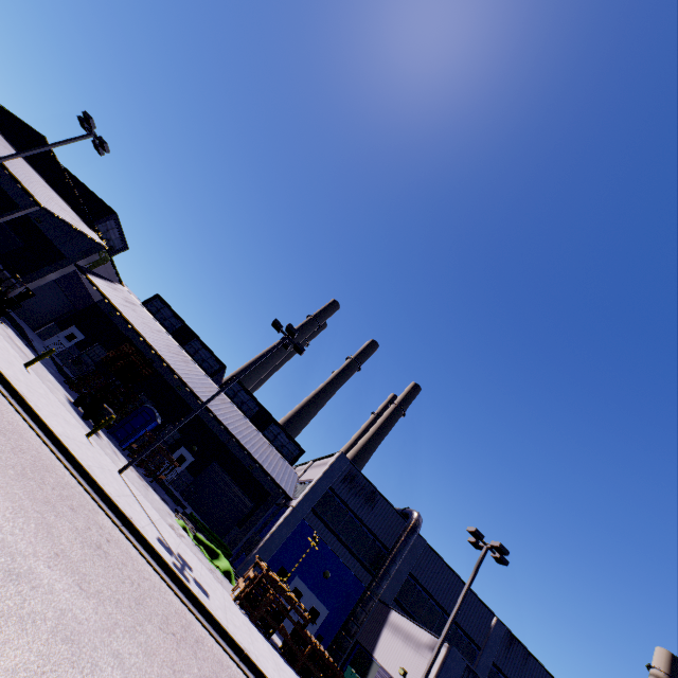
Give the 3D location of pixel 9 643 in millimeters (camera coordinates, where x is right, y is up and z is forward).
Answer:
(-3434, -3169, 3527)

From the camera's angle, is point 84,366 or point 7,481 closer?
point 7,481

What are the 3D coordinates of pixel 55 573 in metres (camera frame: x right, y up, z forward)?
(-4.36, -3.61, 5.21)

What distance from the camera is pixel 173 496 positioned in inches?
966

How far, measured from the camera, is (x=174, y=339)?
34.7 metres

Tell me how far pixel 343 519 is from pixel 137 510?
51.3 feet

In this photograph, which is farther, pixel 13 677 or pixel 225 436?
pixel 225 436

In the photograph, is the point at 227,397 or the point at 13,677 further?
the point at 227,397

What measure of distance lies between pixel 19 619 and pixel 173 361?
2435cm

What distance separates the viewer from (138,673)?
507 cm

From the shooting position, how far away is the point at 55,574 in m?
5.20

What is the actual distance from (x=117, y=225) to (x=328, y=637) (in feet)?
116

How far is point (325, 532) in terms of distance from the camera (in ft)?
75.3

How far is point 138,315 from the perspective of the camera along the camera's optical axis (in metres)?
28.5

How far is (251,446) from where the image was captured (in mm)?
25938

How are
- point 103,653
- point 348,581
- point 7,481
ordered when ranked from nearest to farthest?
point 103,653
point 7,481
point 348,581

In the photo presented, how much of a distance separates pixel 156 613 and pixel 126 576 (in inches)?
40.1

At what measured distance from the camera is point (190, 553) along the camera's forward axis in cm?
1386

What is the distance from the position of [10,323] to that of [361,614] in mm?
29608

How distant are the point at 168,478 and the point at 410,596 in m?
20.2

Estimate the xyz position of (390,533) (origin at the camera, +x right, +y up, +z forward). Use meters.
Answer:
(3.68, -13.93, 24.30)

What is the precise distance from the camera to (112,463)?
1454cm

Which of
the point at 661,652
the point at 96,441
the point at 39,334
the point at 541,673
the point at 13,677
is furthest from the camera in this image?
the point at 661,652
